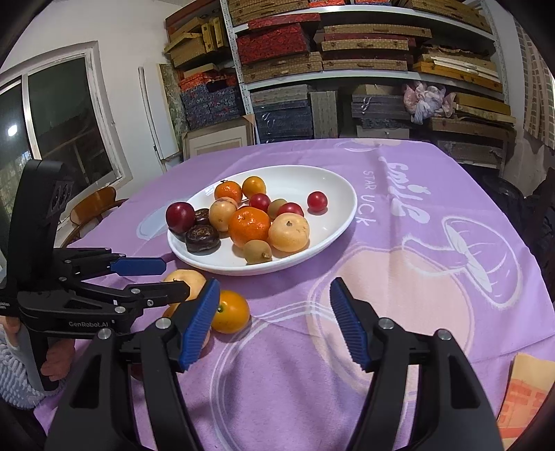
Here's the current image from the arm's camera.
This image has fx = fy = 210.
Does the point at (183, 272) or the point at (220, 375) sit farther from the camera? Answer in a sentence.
The more distant is the point at (183, 272).
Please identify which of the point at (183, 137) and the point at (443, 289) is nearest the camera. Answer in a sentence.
That would be the point at (443, 289).
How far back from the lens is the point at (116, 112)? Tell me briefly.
98.9 centimetres.
